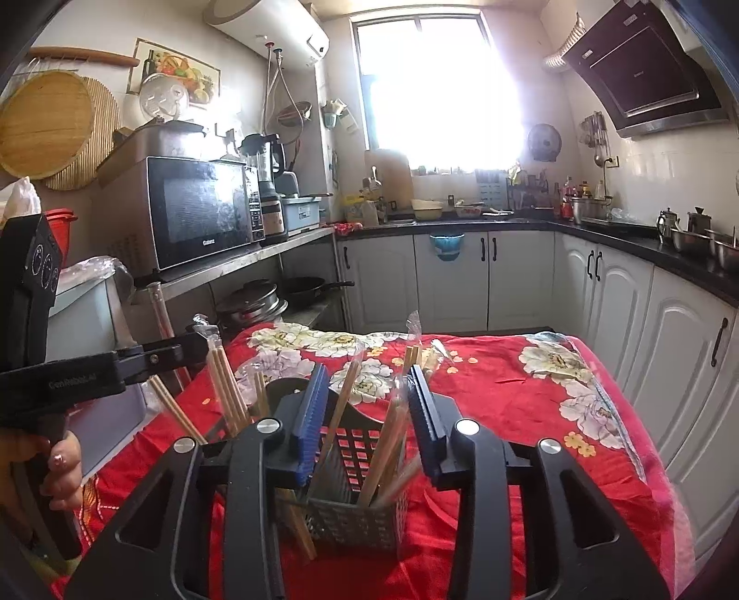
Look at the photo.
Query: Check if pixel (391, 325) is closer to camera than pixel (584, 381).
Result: No.
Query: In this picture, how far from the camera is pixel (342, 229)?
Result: 4.9 feet.
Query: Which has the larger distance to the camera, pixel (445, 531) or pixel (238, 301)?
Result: Pixel (238, 301).
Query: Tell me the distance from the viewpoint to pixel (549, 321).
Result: 4.8 feet.
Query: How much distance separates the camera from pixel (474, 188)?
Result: 5.9 feet.
